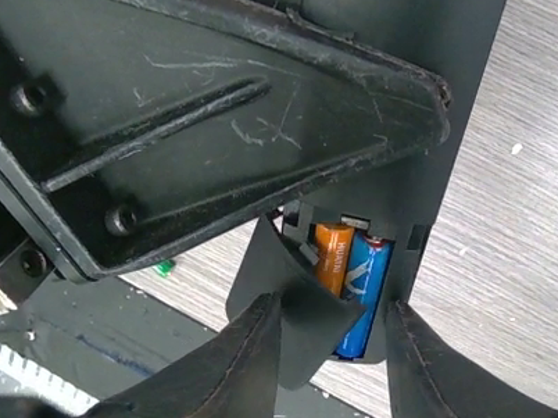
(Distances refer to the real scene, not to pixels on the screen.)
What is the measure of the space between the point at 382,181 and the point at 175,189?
1.79 inches

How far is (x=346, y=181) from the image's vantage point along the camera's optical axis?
0.124 metres

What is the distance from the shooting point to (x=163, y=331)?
0.367 m

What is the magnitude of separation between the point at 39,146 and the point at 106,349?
0.994ft

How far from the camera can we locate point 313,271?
0.448 feet

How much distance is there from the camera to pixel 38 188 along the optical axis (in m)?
0.110

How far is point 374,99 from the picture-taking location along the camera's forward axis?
103 mm

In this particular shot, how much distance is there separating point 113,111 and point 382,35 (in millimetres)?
55

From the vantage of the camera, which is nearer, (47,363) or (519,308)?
(519,308)

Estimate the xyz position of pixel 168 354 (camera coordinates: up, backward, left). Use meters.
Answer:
(-0.098, -0.371, 0.073)

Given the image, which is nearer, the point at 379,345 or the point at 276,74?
the point at 276,74

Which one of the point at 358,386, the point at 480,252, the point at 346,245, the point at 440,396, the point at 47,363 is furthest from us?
the point at 47,363

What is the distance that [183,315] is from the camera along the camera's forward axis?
14.10 inches

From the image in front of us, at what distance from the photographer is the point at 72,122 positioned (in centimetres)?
11.8

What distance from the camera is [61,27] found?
4.21 inches

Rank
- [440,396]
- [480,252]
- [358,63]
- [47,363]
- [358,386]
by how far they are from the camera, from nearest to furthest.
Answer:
[440,396] < [358,63] < [480,252] < [358,386] < [47,363]

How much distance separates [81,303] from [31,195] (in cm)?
28.9

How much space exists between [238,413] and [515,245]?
0.230 meters

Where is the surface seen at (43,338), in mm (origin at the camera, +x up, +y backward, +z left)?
(-92, -398, 165)

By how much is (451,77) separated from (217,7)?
46 mm

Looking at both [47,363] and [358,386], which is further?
[47,363]

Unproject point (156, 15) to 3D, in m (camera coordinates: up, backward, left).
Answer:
(0.034, -0.103, 0.022)

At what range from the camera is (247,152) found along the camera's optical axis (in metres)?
0.114
